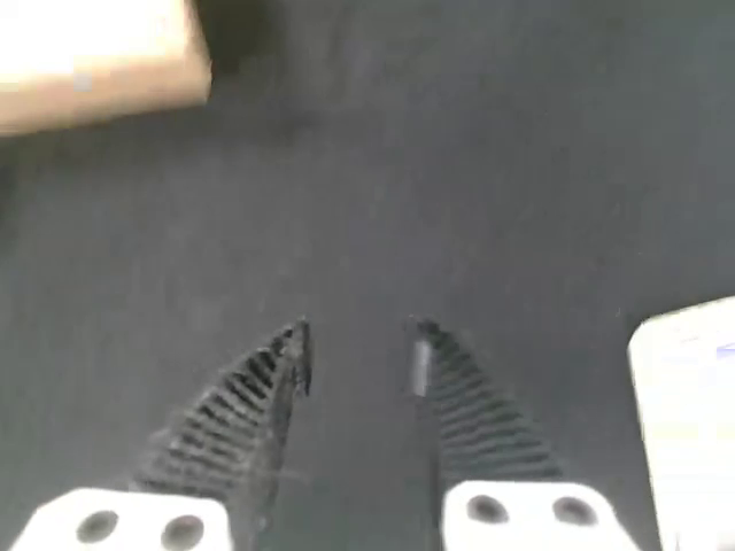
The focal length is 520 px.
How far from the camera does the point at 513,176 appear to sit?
219 mm

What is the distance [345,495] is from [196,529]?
0.537 ft

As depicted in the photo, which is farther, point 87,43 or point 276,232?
point 276,232

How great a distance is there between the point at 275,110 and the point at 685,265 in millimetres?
189

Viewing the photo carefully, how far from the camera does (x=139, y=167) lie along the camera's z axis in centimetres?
20.1

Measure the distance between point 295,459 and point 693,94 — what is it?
0.23 m

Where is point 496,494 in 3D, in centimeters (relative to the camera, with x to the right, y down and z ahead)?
(2.0, 3.4, 7.8)

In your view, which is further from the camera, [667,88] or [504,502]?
[667,88]

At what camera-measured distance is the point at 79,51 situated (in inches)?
5.73

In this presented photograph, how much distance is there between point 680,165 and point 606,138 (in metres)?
0.04

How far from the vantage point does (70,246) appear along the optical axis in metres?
0.20

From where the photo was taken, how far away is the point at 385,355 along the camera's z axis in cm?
22.1

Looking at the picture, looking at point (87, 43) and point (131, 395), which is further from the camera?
point (131, 395)

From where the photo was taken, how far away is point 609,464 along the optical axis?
23.8 cm

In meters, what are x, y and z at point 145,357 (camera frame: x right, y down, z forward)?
(-0.086, 0.035, 0.210)

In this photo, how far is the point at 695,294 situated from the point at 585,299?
5.2 centimetres

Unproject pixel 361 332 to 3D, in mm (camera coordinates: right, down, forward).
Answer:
(0, 26, 219)

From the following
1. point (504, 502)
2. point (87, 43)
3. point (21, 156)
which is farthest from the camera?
point (21, 156)

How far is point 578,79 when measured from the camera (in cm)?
21.8

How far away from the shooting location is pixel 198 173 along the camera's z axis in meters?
0.20

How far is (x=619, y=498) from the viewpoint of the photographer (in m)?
0.24

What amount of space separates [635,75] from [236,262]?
185mm

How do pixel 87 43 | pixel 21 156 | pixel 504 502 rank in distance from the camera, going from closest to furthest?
pixel 504 502
pixel 87 43
pixel 21 156
